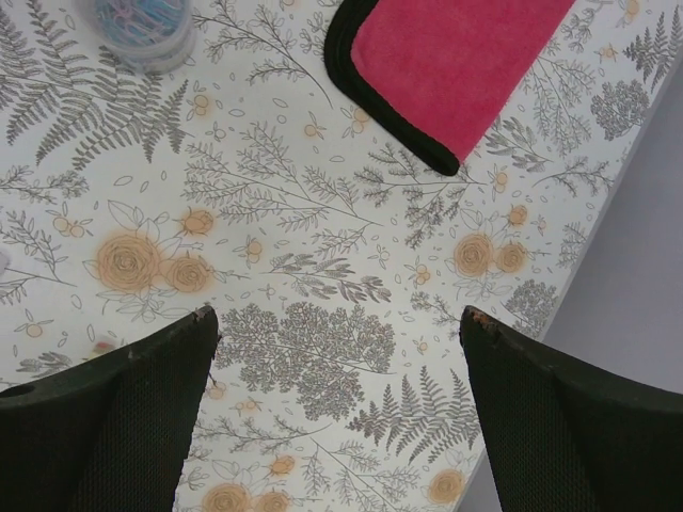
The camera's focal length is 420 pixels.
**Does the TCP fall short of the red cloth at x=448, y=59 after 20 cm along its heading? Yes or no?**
Yes.

